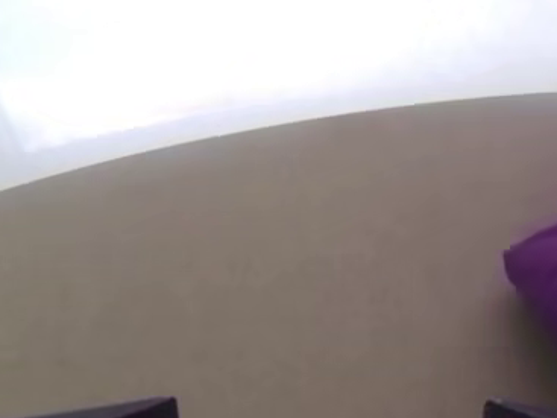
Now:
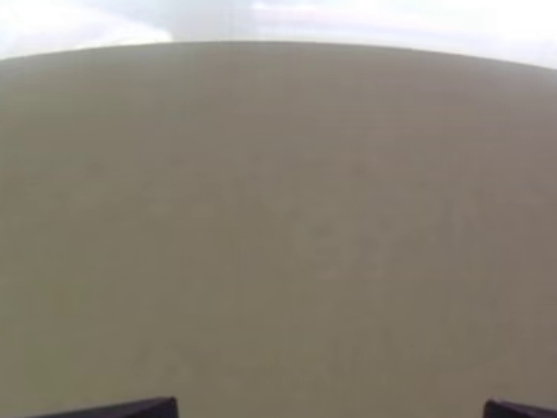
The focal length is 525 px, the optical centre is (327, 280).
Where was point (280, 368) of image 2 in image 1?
out of view
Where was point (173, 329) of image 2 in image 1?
out of view
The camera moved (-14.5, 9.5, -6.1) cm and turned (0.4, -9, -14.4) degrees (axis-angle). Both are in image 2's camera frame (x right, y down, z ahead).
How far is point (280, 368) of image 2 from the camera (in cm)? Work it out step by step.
Same point in image 1: out of view, so can't triangulate
Depth ≈ 29.5 cm
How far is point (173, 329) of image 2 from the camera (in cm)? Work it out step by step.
Same point in image 1: out of view, so can't triangulate
Depth ≈ 30.0 cm
